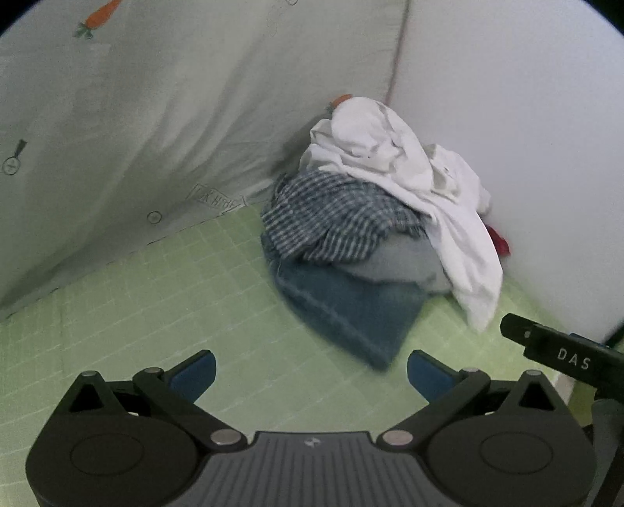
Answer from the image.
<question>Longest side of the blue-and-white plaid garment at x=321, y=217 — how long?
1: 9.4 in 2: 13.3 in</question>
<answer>1</answer>
